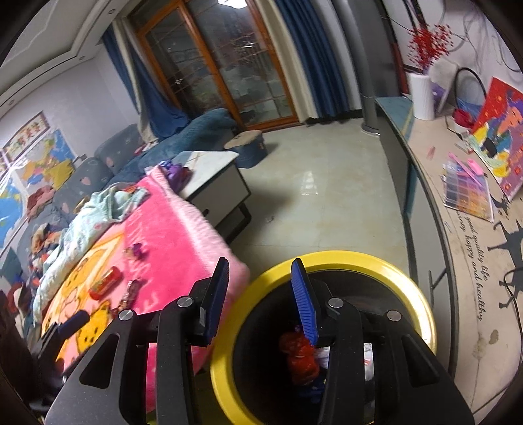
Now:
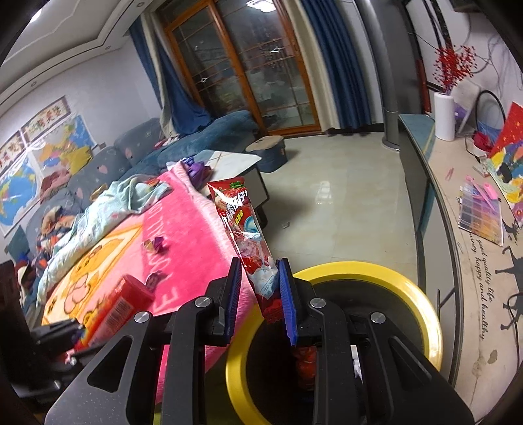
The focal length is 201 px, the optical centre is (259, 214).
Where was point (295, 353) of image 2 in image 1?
[284, 349]
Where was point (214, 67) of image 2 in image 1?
[189, 68]
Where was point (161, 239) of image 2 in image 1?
[139, 245]
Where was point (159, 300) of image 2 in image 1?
[141, 306]
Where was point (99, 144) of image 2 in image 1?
[80, 156]
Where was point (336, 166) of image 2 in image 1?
[316, 155]
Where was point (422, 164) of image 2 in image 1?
[402, 147]
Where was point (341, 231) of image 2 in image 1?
[326, 220]
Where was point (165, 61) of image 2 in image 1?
[139, 66]
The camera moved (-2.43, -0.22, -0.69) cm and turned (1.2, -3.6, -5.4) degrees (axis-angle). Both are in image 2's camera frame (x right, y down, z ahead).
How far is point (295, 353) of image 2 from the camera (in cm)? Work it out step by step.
Match in image 1: (284, 349)
Lens distortion: too large to triangulate
Depth by eye ~ 31.1 cm
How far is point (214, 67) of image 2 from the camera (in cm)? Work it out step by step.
Match in image 1: (189, 68)
Lens distortion: too large to triangulate
Depth by eye ~ 209.2 cm
